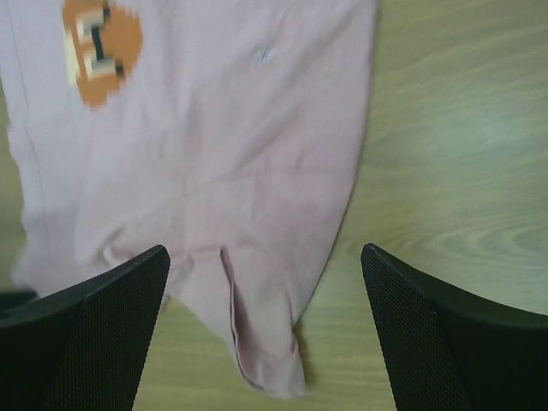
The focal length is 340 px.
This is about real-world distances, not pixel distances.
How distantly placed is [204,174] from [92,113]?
0.141 meters

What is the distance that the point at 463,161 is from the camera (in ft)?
0.727

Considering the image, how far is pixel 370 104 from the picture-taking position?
0.240m

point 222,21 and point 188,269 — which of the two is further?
point 188,269

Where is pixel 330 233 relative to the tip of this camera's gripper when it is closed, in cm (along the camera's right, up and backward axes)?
(4.7, 0.0, -10.7)

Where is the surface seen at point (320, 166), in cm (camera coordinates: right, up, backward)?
(3.4, 3.1, -25.5)

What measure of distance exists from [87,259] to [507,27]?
0.404m

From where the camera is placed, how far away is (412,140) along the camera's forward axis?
0.232 meters

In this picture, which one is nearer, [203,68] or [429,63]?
[429,63]

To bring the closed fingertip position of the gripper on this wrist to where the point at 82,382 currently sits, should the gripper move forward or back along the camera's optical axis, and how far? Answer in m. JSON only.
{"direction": "back", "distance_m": 0.065}

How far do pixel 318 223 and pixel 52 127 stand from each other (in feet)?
0.987

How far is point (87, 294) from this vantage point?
9.2 centimetres

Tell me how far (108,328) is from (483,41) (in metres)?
0.258

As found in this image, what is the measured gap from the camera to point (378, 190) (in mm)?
242

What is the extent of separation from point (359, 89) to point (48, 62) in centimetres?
32.3

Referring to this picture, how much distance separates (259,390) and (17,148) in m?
0.366

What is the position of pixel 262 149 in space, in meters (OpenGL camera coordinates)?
(-0.011, 0.046, -0.271)

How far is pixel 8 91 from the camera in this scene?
1.219ft

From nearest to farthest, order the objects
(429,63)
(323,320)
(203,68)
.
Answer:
(429,63) → (323,320) → (203,68)

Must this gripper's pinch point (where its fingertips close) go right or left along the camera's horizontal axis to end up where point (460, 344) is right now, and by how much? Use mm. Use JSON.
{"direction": "right", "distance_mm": 44}

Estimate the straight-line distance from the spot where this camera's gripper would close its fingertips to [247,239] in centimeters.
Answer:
13.4

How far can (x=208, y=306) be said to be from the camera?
29.9 cm

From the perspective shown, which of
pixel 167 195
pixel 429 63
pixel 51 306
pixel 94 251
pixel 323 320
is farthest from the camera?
pixel 94 251

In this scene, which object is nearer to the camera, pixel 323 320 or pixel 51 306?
pixel 51 306

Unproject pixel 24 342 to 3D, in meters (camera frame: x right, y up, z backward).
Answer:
(-0.050, -0.027, -0.065)

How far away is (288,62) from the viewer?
0.846 feet

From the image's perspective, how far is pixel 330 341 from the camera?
0.861 ft
